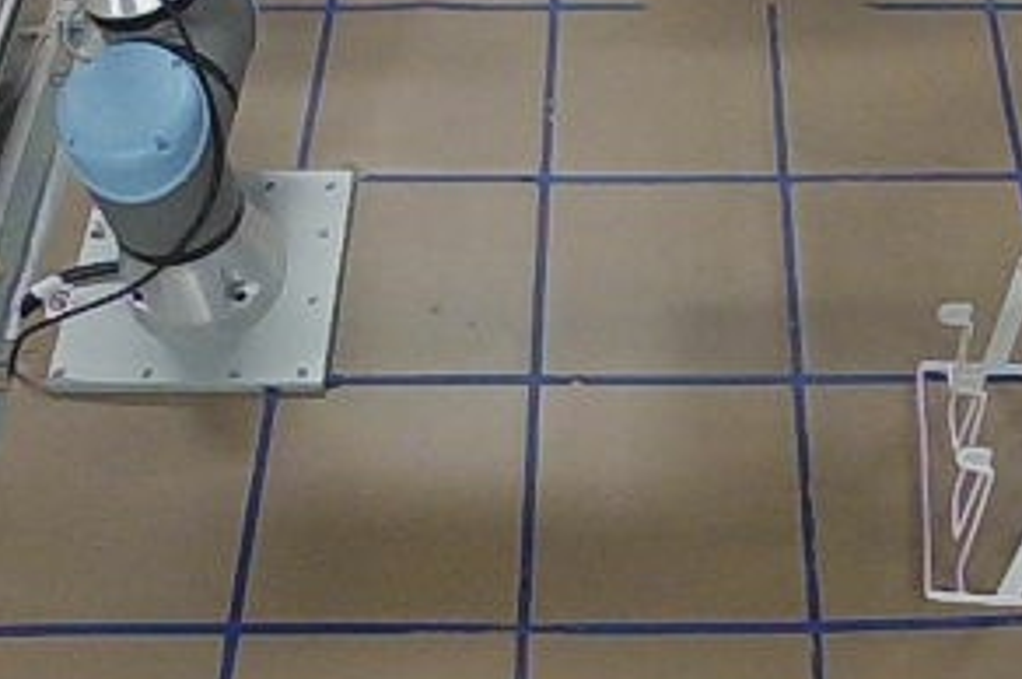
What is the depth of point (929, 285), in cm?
122.9
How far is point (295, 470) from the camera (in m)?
1.135
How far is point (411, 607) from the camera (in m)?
1.070
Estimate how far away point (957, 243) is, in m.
1.255
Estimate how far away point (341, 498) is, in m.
1.123
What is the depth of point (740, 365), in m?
1.188
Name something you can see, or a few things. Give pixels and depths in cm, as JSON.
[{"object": "white wire cup rack", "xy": [1006, 491], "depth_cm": 111.8}]
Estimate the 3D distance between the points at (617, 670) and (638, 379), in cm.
27.7
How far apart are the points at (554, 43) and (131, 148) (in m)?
0.519
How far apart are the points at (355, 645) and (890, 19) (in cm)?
87.1
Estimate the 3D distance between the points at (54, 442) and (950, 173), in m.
0.886
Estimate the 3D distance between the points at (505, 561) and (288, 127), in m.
0.553
